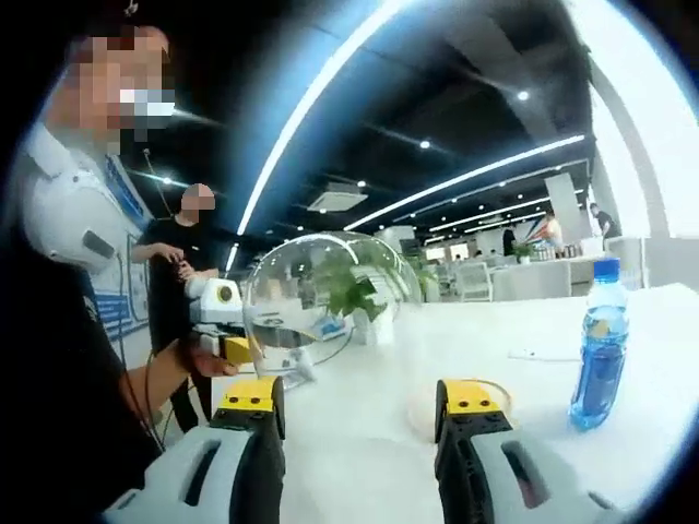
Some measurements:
Is pixel (528, 228) more remote from the camera than pixel (352, 76)?
Answer: Yes.
pixel (440, 260) or pixel (353, 145) nearer to camera
Answer in a sentence.
Answer: Looking at pixel (440, 260) and pixel (353, 145), the camera sits closer to pixel (353, 145).
Pixel (493, 225) is it farther from camera than pixel (320, 78)?
Answer: Yes.
